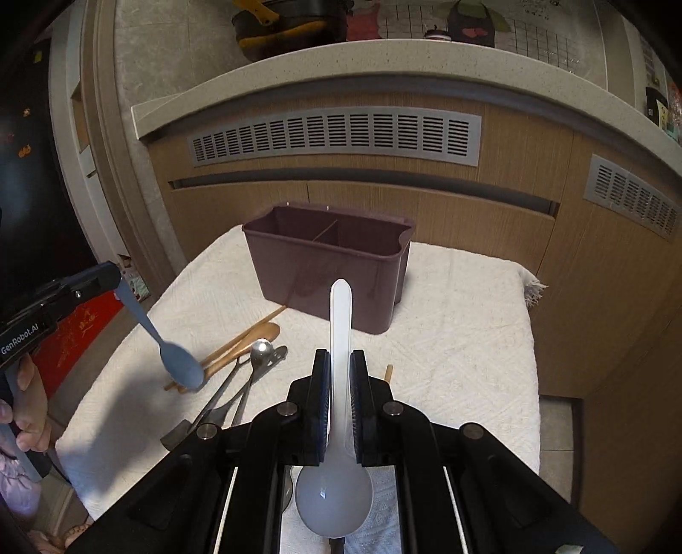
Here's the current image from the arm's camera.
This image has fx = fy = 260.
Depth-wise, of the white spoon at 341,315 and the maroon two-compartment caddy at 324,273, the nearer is the white spoon.
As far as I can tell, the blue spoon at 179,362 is 0.228 m from the camera.
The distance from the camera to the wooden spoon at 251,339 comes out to 0.293 m.
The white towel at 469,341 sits 0.272 m from the camera.
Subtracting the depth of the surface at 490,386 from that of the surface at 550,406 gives 0.361 m.
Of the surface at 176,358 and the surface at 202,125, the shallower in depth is the surface at 176,358.
